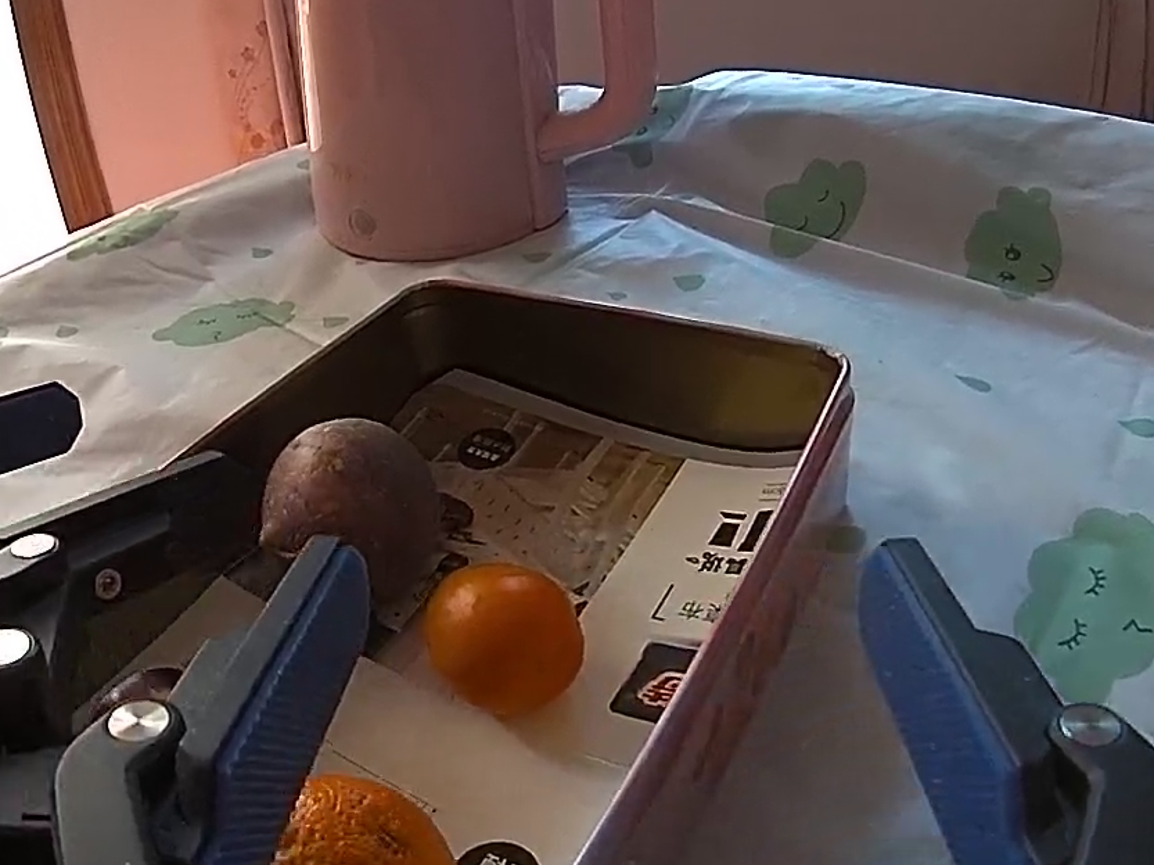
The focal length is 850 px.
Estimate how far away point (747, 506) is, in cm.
23.1
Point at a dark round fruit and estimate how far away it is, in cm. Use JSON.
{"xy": [348, 481], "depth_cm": 19.5}
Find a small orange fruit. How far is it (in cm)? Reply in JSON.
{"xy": [502, 631], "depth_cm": 17.0}
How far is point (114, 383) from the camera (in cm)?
30.7
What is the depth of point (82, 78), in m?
0.88
